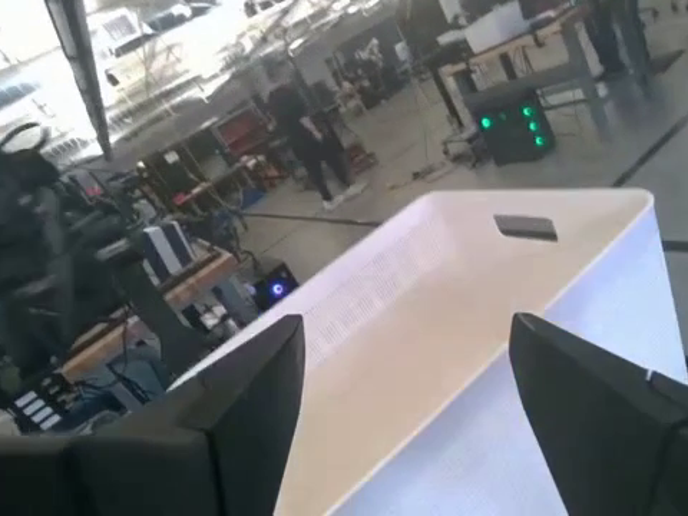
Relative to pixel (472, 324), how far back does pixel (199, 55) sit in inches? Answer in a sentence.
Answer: Depth difference is 160.7in.
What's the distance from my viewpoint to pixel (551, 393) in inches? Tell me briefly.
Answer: Depth: 3.5in.
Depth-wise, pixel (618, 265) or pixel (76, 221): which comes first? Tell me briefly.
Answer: Looks like pixel (618, 265).
